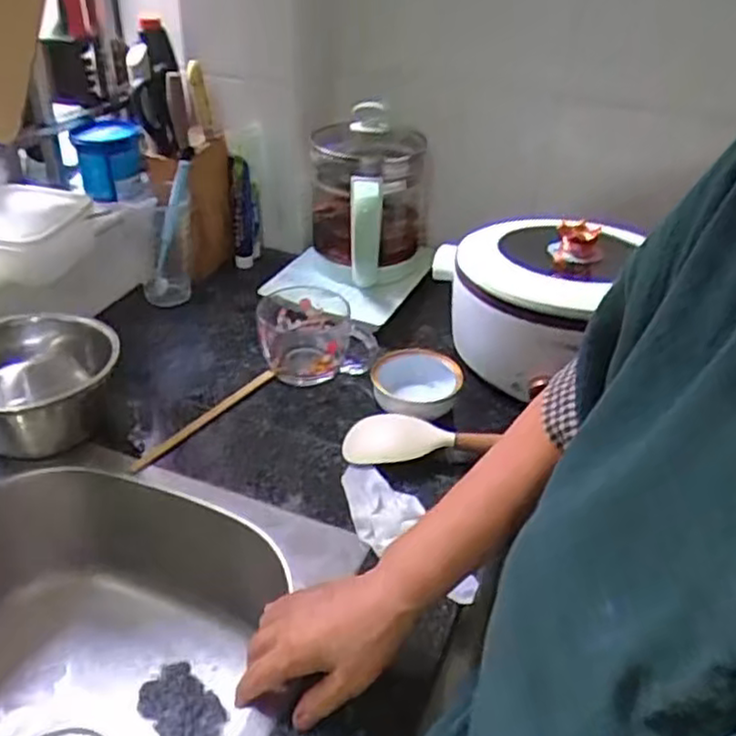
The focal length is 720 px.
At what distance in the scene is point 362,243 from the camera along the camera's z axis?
0.93m

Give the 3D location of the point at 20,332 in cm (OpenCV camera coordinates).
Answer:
(-37.5, -3.8, 77.9)

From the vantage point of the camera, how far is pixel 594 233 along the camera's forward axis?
2.748ft

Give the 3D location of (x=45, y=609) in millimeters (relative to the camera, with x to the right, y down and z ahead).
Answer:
(-327, 245, 732)

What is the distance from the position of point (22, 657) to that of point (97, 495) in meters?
0.17

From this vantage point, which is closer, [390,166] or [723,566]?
[723,566]

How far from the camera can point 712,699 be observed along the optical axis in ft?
0.73

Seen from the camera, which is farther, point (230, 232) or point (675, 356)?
point (230, 232)

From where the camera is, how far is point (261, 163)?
1009mm

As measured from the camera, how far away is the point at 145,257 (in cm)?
95.5

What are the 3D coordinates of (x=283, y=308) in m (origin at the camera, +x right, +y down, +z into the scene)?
(-0.104, -0.074, 0.894)

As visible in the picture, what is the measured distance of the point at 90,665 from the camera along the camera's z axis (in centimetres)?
72.3

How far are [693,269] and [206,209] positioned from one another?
2.495 feet

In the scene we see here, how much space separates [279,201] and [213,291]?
208 millimetres

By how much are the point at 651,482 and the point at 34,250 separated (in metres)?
0.70

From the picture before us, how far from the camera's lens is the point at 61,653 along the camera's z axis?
0.73 m

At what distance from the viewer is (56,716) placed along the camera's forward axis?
689 mm

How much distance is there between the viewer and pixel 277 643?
51.3cm

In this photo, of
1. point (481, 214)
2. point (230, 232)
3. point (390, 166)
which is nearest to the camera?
point (390, 166)

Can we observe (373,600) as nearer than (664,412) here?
No

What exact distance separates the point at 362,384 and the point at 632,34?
0.64m

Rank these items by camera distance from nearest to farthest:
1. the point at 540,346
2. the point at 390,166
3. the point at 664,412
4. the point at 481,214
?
the point at 664,412
the point at 540,346
the point at 390,166
the point at 481,214

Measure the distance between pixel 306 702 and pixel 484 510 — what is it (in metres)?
0.19
